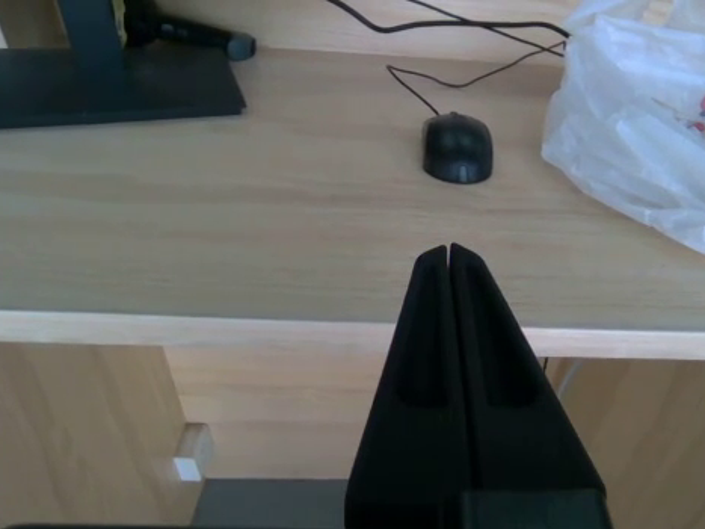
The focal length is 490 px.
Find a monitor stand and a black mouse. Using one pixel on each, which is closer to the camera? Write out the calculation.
Monitor stand: pixel (89, 83), depth: about 41.9 cm
Black mouse: pixel (459, 145), depth: about 34.5 cm
Compare the depths: 34.5 < 41.9
Closer: black mouse
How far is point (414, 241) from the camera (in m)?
0.282
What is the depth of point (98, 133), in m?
0.373
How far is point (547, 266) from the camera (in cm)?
26.8
